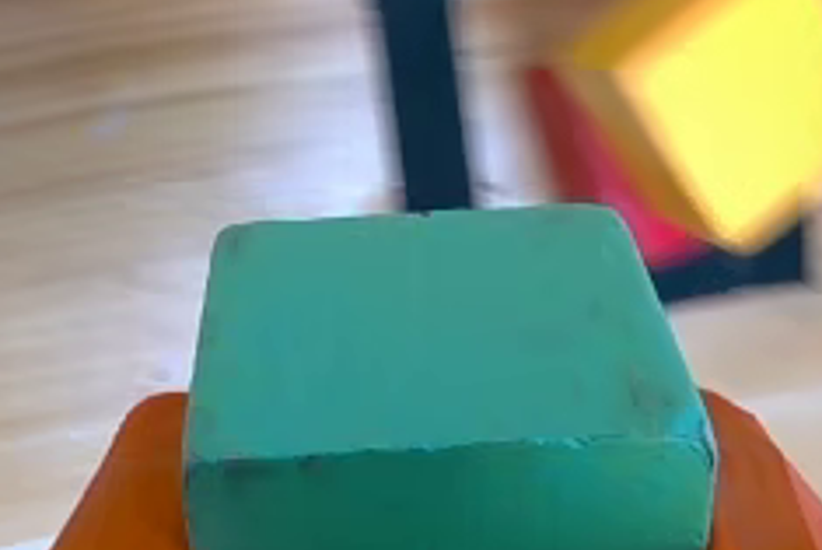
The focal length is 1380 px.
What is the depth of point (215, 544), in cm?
11.5
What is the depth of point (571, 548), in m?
0.12
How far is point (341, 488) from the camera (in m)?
0.11
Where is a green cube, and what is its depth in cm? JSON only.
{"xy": [445, 474], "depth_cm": 11.2}
